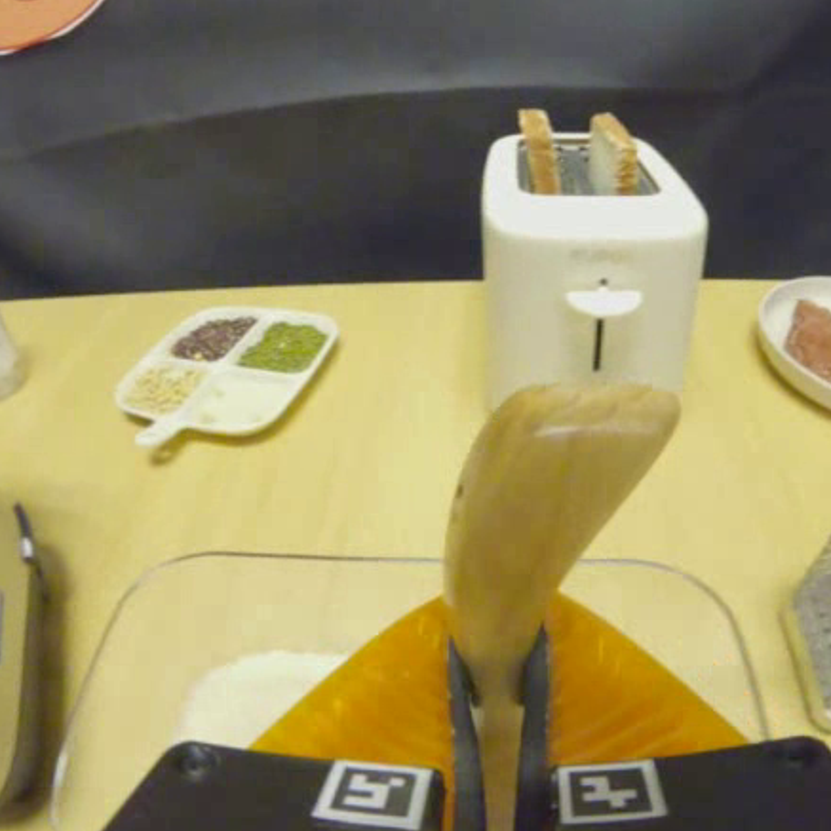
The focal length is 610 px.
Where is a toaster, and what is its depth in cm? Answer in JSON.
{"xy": [592, 253], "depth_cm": 30.4}
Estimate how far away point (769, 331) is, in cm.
46.6
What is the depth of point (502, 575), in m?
0.099
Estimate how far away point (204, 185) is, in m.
0.611
